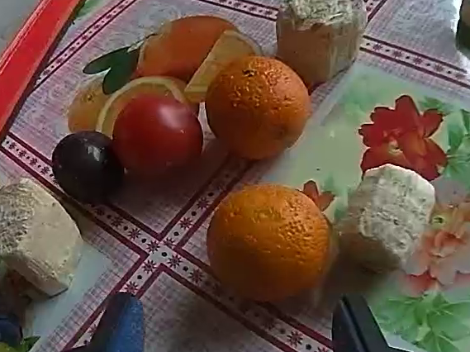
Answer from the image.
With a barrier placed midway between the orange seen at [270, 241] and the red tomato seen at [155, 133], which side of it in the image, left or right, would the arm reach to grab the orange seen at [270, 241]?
right
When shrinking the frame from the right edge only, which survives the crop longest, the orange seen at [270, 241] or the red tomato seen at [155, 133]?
the red tomato
